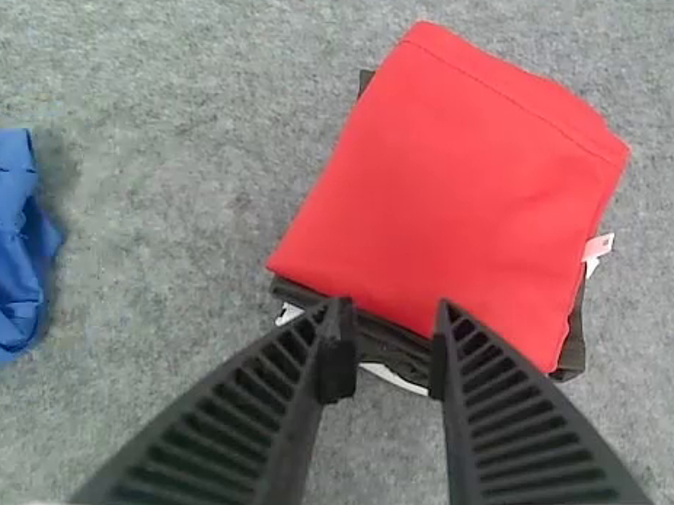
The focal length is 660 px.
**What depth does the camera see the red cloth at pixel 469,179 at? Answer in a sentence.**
The red cloth at pixel 469,179 sits 0.334 m from the camera.

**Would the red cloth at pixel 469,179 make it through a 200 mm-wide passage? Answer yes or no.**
yes

